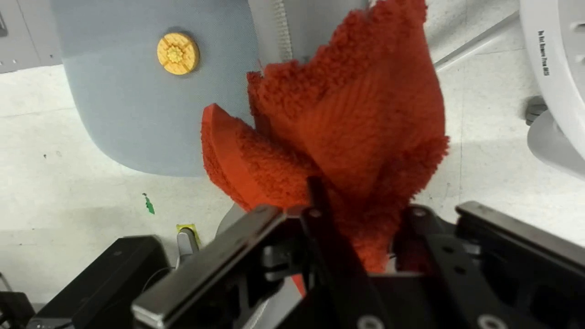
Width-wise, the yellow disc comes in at 0.077 metres.
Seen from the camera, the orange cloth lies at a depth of 0.150 metres.
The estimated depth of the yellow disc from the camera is 0.611 metres.
